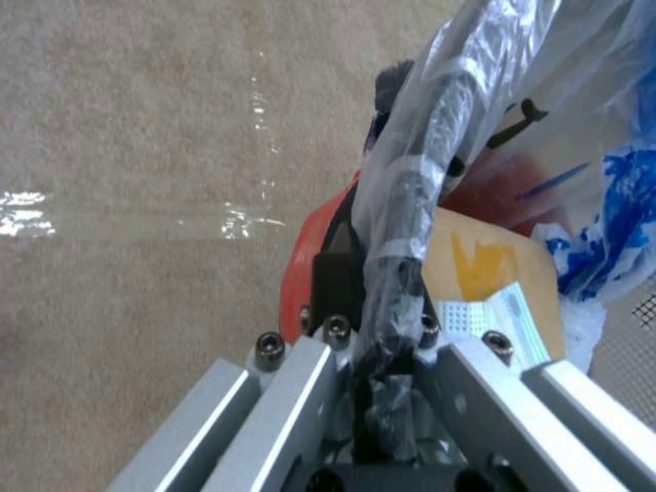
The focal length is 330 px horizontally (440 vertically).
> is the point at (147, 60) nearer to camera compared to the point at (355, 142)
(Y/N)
Y
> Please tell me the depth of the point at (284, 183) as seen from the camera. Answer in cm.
52.2 cm
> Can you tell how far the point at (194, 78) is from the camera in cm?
51.6 cm
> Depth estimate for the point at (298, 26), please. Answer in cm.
66.3 cm
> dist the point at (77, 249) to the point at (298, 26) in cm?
49.2 cm
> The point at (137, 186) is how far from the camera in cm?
42.6 cm
